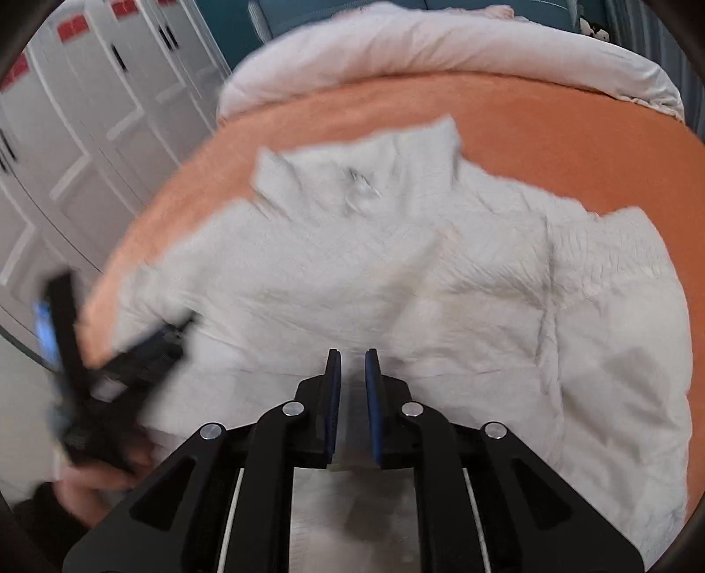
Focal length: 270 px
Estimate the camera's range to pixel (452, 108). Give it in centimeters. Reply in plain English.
Relative to the camera, pixel (452, 108) sits at a depth of 37.1 centimeters.
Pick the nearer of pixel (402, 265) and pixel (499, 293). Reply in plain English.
Between pixel (402, 265) and pixel (499, 293), the one that comes first in depth is pixel (499, 293).
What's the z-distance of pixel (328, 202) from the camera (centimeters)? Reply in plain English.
Relative to the camera, pixel (328, 202) sits at a depth of 23.7 centimeters.
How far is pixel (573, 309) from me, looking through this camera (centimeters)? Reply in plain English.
Measured from the camera, pixel (573, 309) is 11.8 centimeters away.
